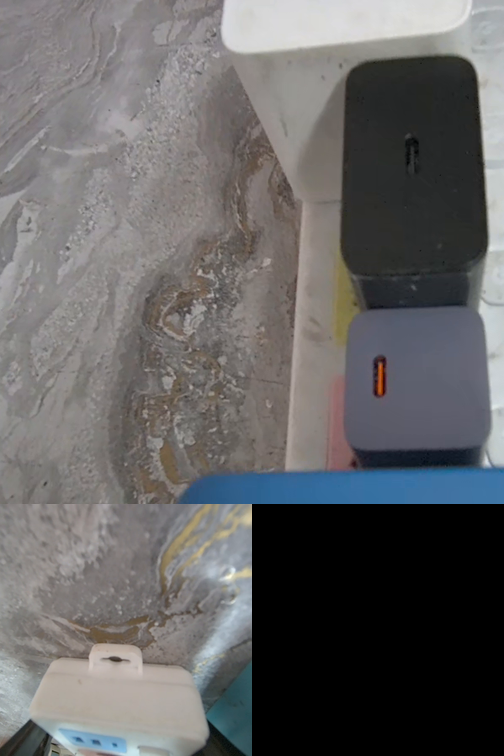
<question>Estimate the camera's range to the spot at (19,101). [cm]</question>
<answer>About 28.9 centimetres.</answer>
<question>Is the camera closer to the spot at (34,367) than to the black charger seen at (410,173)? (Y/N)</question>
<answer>N.</answer>
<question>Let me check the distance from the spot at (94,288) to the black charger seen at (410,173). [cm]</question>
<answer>About 15.3 centimetres.</answer>
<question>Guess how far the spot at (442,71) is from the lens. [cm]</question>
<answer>About 12.4 centimetres.</answer>
